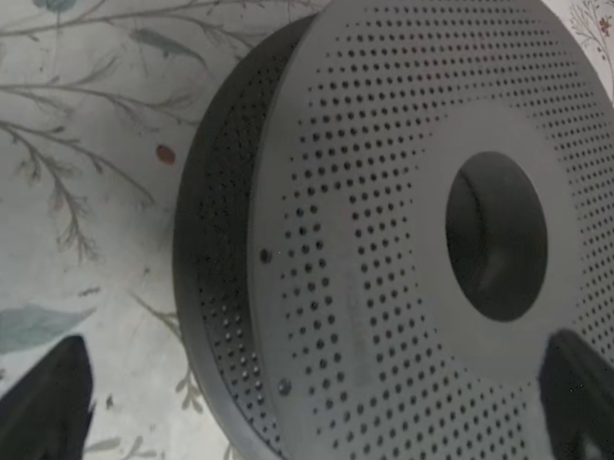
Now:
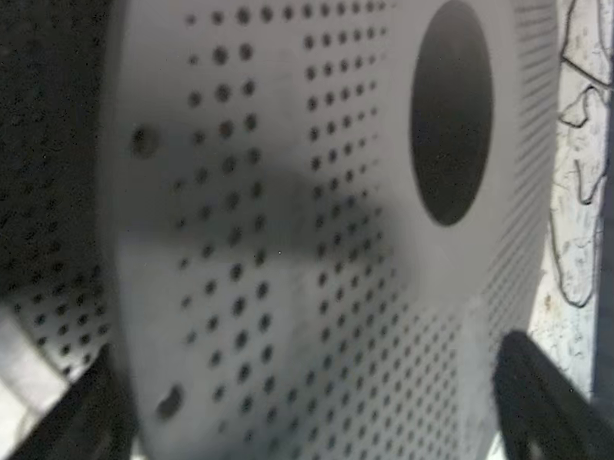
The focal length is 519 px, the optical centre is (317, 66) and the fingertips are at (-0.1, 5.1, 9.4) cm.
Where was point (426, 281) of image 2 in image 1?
[478, 358]
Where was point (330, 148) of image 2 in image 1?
[374, 259]
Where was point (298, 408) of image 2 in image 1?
[366, 422]
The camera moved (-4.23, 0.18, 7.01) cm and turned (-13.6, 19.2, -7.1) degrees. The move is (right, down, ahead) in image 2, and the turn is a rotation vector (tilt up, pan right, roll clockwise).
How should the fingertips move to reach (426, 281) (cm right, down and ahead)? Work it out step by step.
Match in image 1: (478, 358)
Lens distortion: small
With the camera's turn undone = (478, 358) rotated by (13.6, -19.2, 7.1) degrees = (267, 210)
Shift in x = 267 - 426 = -159 px
Pixels from centre = 267 - 317 = -50 px
Depth = (focal length × move right - pixels from centre × move ahead) / shift = (519 × (-4.23) - (-50) × 7.01) / (-159) = (-2195.37 - (-350.5)) / (-159) = -1844.87 / (-159) = 11.6 cm
Right of the camera ≈ 2.5 cm
Down from the camera ≈ 4.5 cm
From the fingertips = (right, down, depth) - fingertips = (2.5, 4.5, 11.6) - (-0.1, 5.1, 9.4) = (2.6, -0.6, 2.2) cm
Would closing now pinch that exact spot? no
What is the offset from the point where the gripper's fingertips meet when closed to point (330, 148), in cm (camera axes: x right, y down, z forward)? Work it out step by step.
Match in image 1: (374, 259)
Lens distortion: small
With the camera's turn undone = (374, 259) rotated by (13.6, -19.2, 7.1) degrees = (183, 125)
Shift in x = 183 - 330 = -147 px
Pixels from centre = 183 - 317 = -134 px
Depth = (focal length × move right - pixels from centre × move ahead) / shift = (519 × (-4.23) - (-134) × 7.01) / (-147) = (-2195.37 - (-939.34)) / (-147) = -1256.03 / (-147) = 8.5 cm
Right of the camera = (x - centre x) × depth / focal length = (330 - 317) × 8.5 / 519 = 0.2 cm
Down from the camera = (y - centre y) × depth / focal length = (148 - 66) × 8.5 / 519 = 1.3 cm
From the fingertips = (right, down, depth) - fingertips = (0.2, 1.3, 8.5) - (-0.1, 5.1, 9.4) = (0.3, -3.8, -0.9) cm
Would closing now pinch that exact spot? no
